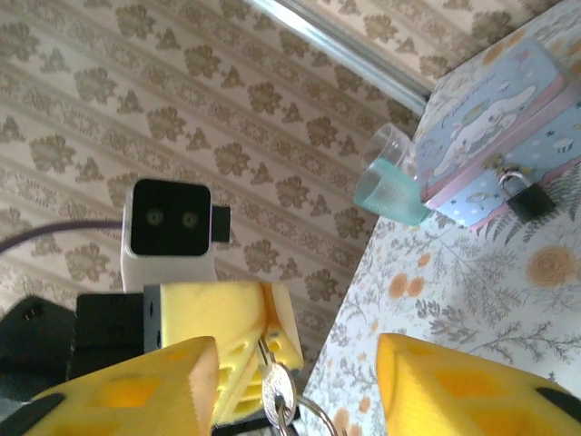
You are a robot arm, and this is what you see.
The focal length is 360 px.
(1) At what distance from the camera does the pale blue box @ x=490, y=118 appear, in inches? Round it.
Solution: 14
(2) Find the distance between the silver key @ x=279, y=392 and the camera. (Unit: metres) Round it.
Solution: 0.11
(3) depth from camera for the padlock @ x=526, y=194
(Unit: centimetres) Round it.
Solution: 34
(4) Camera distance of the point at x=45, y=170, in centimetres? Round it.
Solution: 60
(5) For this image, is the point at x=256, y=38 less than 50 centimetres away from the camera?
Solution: no
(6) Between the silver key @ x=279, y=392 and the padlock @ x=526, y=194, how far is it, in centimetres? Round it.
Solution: 34
